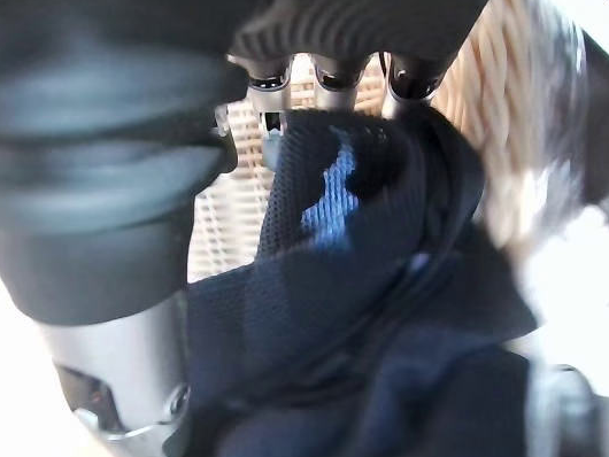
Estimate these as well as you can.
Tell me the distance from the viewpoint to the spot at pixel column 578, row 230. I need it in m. Maybe 0.261 metres.
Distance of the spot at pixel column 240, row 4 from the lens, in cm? I'd say 5.3 centimetres.
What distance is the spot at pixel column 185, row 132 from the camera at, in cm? About 5.6 centimetres from the camera.
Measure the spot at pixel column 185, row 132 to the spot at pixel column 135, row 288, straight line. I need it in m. It comes to 0.027 metres.
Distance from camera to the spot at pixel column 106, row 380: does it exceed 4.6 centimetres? Yep
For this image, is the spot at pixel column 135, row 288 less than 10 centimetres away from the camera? Yep
